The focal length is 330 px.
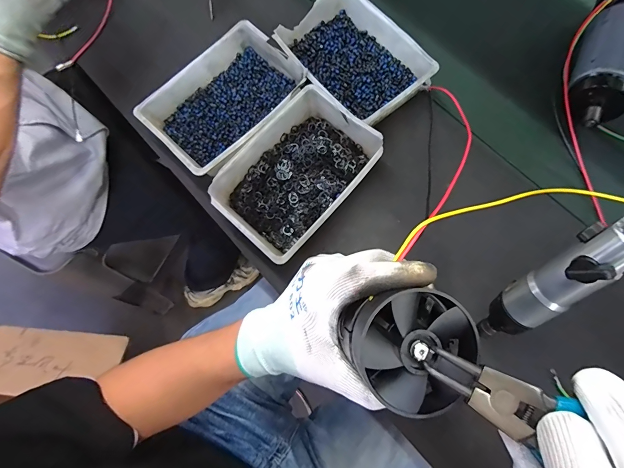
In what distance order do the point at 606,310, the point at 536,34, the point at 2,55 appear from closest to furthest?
the point at 2,55, the point at 606,310, the point at 536,34

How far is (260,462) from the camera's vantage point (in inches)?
17.82

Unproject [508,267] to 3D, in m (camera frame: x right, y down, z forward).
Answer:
(0.224, 0.038, 0.369)

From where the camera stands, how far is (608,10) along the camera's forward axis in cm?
45.2

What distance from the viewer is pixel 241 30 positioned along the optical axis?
48.5 cm

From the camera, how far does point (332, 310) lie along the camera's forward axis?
0.751 feet

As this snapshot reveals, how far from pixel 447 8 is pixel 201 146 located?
0.49m

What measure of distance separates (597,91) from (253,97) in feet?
1.55

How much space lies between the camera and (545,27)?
1.707ft

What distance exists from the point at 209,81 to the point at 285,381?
0.49 metres

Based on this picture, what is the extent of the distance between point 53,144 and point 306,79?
19.17 inches

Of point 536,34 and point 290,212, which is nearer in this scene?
point 290,212

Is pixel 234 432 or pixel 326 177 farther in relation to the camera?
pixel 234 432

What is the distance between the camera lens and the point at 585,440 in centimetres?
13.9

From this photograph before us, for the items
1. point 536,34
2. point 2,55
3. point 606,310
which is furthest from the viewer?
point 536,34

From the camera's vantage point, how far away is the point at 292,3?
66.5 centimetres

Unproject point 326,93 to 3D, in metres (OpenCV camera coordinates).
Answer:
(0.021, -0.187, 0.441)

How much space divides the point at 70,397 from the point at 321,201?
335 millimetres

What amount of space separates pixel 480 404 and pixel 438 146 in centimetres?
36.5

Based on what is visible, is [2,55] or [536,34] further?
[536,34]

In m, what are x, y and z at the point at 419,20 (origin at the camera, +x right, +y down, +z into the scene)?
(0.193, -0.384, 0.586)

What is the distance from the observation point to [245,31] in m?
0.49

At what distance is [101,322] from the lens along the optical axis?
1.38 metres
